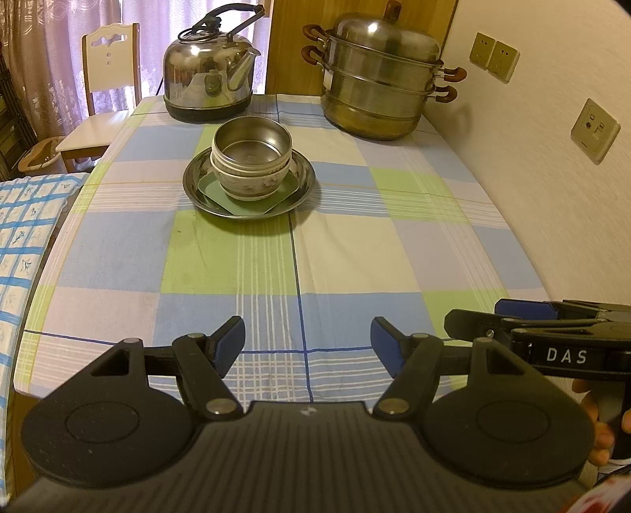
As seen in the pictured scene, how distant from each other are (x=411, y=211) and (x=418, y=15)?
615mm

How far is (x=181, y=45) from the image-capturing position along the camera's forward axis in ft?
1.603

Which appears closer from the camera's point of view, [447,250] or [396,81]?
[447,250]

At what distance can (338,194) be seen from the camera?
1.640ft

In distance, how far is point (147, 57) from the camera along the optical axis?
46.97 inches

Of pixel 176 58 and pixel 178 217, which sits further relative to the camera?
pixel 176 58

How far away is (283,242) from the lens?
0.419 meters

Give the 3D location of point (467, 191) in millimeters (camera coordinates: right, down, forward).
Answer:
(353, -130, 578)

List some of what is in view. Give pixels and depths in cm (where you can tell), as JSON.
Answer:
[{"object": "chair", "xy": [108, 71], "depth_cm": 111.7}, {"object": "square green plate", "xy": [290, 188], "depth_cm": 47.9}, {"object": "flowered white bowl", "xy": [252, 184], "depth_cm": 39.9}, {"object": "checked tablecloth", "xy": [355, 253], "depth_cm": 42.1}, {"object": "blue-checked cloth", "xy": [28, 221]}, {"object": "steel kettle", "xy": [209, 75], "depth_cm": 52.9}]

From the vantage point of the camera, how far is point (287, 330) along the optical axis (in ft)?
1.095

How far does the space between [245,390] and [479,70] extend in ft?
2.732

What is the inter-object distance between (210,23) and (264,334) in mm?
655

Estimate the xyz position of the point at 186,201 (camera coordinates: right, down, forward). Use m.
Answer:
(-0.195, -0.078, 0.441)

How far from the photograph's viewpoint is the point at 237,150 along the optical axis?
17.00 inches

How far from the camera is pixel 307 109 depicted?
0.711 metres

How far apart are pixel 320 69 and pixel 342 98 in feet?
0.724

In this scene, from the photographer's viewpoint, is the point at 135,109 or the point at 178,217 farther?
the point at 135,109

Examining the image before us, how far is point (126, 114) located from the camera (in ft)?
4.227
